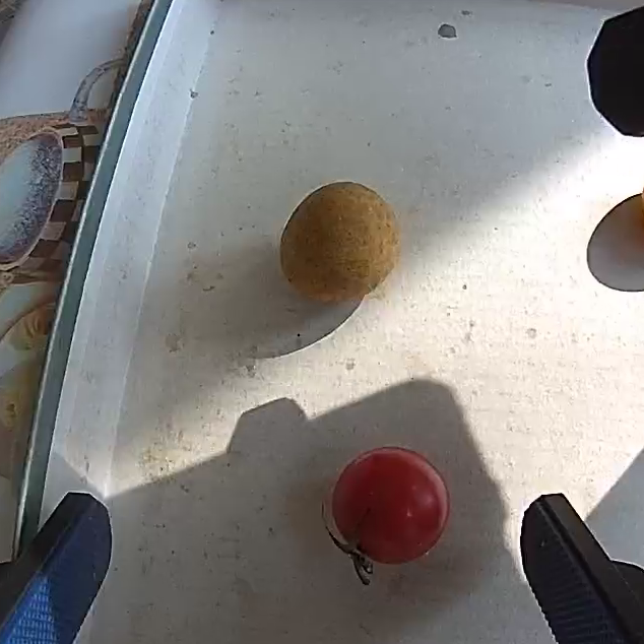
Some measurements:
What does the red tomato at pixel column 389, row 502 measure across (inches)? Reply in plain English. The width of the red tomato at pixel column 389, row 502 is 0.9 inches.
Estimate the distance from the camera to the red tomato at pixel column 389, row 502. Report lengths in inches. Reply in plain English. From the look of it, the red tomato at pixel column 389, row 502 is 4.4 inches from the camera.
